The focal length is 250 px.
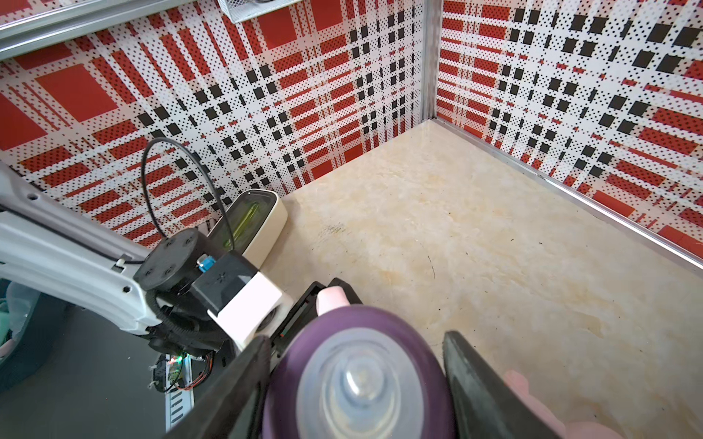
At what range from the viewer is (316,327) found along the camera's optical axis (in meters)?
0.083

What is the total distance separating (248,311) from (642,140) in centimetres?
67.4

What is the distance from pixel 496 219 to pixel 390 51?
49.1 cm

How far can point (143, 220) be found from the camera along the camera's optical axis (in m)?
0.584

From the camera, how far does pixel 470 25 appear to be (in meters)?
0.596

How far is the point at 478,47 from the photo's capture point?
609 mm

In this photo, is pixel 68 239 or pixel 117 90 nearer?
pixel 68 239

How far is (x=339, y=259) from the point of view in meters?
0.530

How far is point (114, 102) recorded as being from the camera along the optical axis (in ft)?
1.450

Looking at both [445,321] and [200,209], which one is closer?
[445,321]

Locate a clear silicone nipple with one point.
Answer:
(361, 365)

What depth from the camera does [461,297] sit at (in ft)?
1.444

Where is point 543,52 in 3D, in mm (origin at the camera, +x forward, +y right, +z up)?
(499, 386, 311)

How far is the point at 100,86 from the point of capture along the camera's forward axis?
42.1 centimetres

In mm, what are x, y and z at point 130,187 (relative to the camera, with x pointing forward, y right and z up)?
(531, -484, 57)

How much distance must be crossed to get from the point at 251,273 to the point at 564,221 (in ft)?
1.997

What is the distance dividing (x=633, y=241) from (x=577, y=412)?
1.081ft

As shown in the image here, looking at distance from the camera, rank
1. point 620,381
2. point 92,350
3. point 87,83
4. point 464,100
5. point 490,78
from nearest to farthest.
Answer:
point 620,381 < point 87,83 < point 92,350 < point 490,78 < point 464,100
